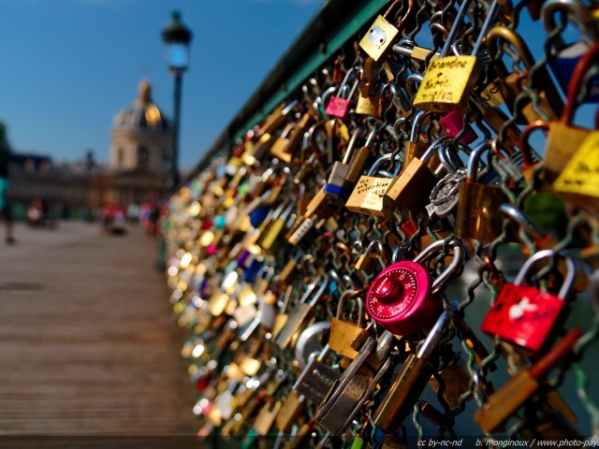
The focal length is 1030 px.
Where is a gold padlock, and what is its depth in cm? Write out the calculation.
Pixel: (478, 204)
Endpoints: (478, 146), (480, 240)
Size in pixels = √((480 - 478)² + (240 - 146)²) = 94 px
True size ≈ 5.6 cm
Depth = focal length × true size / size in pixels = 1030 × 5.6 / 94 = 61.4 cm
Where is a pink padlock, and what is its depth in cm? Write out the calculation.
Pixel: (411, 291)
Endpoints: (379, 323), (460, 242)
Size in pixels = √((460 - 379)² + (323 - 242)²) = 115 px
True size ≈ 7.5 cm
Depth = focal length × true size / size in pixels = 1030 × 7.5 / 115 = 67.2 cm
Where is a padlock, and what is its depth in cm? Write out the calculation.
Pixel: (563, 127)
Endpoints: (548, 183), (593, 45)
Size in pixels = √((593 - 548)² + (183 - 45)²) = 145 px
True size ≈ 7.6 cm
Depth = focal length × true size / size in pixels = 1030 × 7.6 / 145 = 54.0 cm
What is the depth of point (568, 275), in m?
0.55
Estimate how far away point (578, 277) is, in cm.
54.8
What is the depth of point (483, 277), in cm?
62.8
